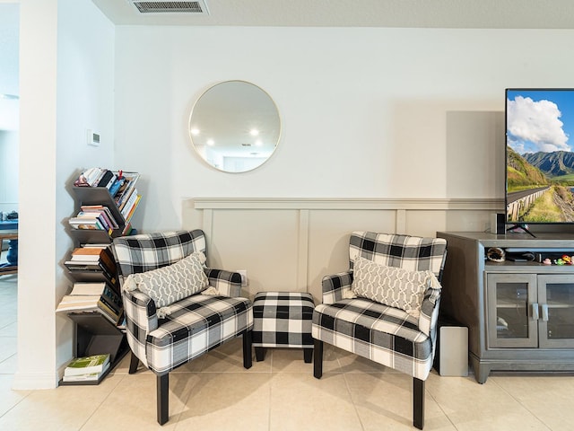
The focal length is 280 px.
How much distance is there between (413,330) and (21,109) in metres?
2.56

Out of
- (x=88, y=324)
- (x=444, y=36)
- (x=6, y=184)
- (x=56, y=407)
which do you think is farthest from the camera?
(x=6, y=184)

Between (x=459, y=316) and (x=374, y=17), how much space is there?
7.51 feet

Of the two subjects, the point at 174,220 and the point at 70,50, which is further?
the point at 174,220

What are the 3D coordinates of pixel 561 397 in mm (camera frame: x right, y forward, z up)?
(1599, 1654, -1057)

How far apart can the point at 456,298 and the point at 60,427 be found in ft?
8.00

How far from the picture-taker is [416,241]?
1941 mm

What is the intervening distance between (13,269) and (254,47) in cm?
434

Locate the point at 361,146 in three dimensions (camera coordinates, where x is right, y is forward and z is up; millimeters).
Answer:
(616, 2338, 564)

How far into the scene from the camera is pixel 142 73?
2.30 meters

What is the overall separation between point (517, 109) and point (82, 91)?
10.0ft

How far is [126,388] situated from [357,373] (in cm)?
143

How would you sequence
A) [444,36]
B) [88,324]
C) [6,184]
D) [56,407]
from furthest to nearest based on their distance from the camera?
[6,184]
[444,36]
[88,324]
[56,407]

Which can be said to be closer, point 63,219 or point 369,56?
point 63,219

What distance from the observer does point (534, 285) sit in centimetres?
181

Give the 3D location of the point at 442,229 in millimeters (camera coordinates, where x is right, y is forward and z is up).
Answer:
(1280, 2340, -114)

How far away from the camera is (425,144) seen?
7.67 feet

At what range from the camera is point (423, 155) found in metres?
2.34

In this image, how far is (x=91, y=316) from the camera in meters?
1.76

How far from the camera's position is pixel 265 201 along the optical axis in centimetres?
231

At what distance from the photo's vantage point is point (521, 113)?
6.72ft

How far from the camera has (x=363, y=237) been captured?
2.13 metres
